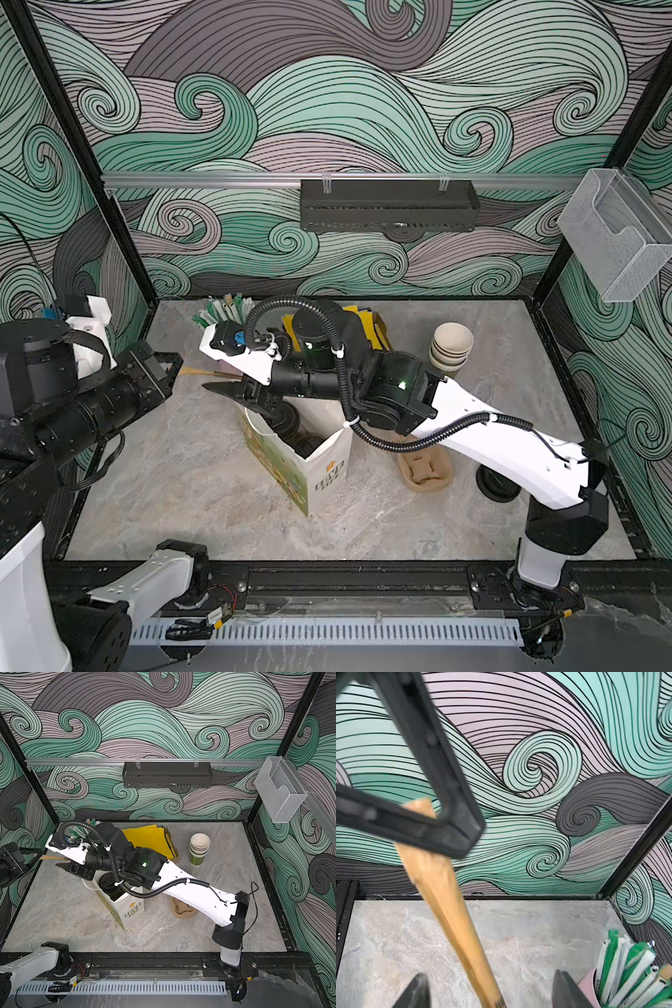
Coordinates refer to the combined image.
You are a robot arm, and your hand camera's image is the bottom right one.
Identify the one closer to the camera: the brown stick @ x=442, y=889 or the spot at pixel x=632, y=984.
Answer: The brown stick @ x=442, y=889
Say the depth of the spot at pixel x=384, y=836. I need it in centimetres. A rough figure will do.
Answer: 7 centimetres
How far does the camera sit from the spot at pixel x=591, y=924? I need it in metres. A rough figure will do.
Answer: 0.71 metres
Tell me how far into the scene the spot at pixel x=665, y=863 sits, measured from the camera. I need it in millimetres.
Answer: 686 millimetres
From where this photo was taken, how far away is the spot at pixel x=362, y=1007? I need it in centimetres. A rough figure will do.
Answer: 42 centimetres
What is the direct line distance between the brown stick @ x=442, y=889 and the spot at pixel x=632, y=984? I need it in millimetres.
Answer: 451 millimetres
